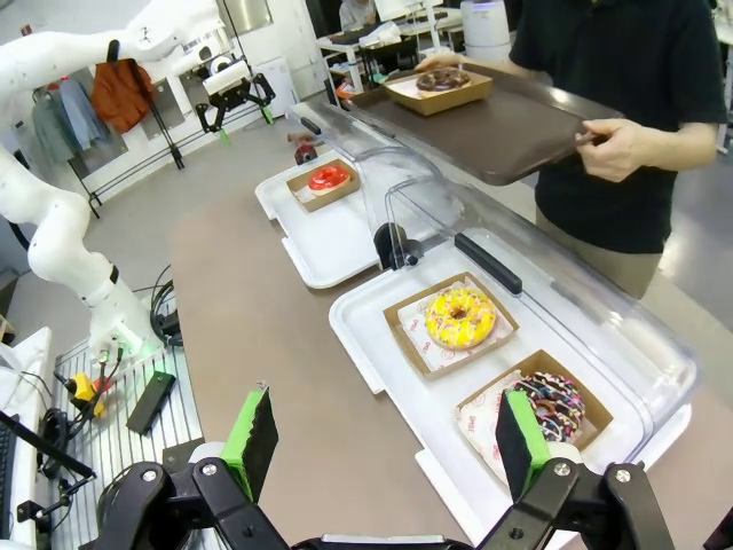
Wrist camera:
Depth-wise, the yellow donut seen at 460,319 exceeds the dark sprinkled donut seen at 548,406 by 5.1 inches.
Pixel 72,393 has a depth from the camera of 29.0 inches.
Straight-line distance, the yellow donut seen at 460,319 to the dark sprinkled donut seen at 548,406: 6.8 inches.
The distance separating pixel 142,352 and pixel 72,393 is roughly 8.0 inches.
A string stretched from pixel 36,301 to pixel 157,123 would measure 77.8 inches.
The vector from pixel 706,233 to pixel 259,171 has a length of 115.8 inches.
